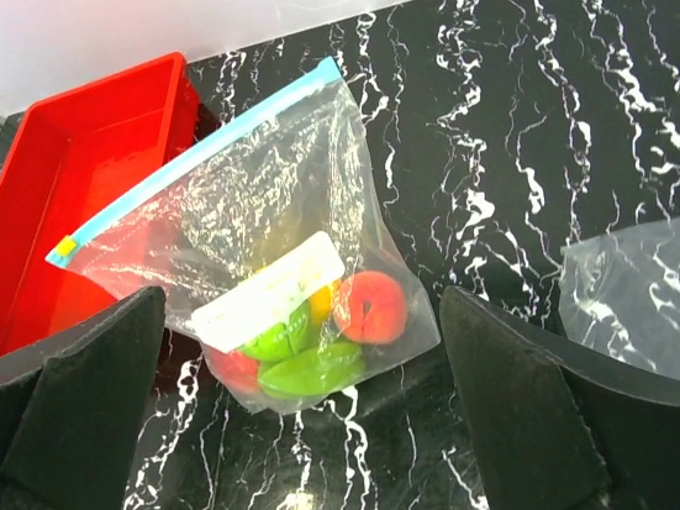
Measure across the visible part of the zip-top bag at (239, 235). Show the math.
True size ≈ 22.7 cm
Opposite edges: (184, 152), (341, 390)
Apparent size = √((341 − 184)² + (390 − 152)²) = 285 px
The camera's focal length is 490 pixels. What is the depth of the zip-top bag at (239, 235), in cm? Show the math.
Distance = focal length × true size / apparent size = 490 × 22.7 / 285 = 39.0 cm
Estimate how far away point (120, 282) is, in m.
0.375
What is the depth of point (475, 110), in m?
0.538
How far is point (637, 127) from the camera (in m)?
0.459
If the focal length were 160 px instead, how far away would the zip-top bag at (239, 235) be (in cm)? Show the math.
Distance = focal length × true size / apparent size = 160 × 22.7 / 285 = 12.7 cm
